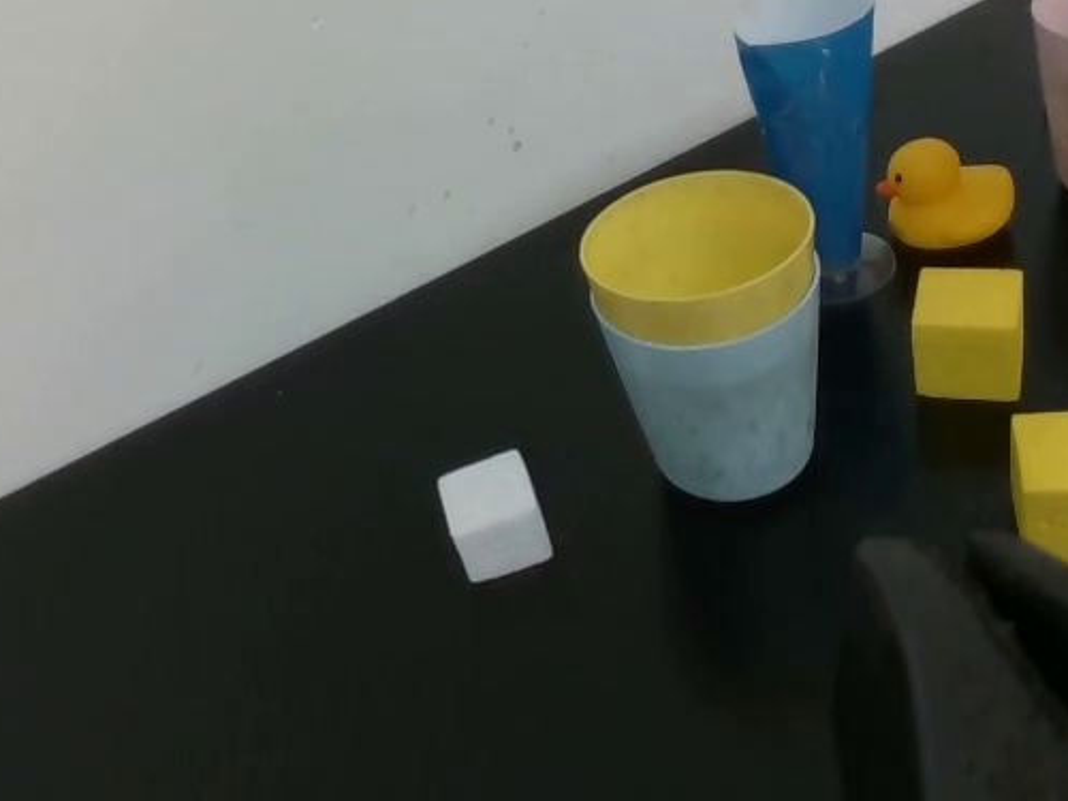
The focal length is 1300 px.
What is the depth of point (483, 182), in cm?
66.7
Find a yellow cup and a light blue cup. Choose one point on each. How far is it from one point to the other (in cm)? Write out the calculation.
Yellow cup: at (699, 257), depth ≈ 48.1 cm
Light blue cup: at (729, 406), depth ≈ 45.7 cm
Gap across the image ≈ 5.4 cm
Depth gap = 48.1 − 45.7 = 2.4 cm
Total distance = √(gap across the image² + depth gap²) = √(5.4² + 2.4²) = 5.9 cm
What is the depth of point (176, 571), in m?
0.55
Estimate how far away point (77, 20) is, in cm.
53.5
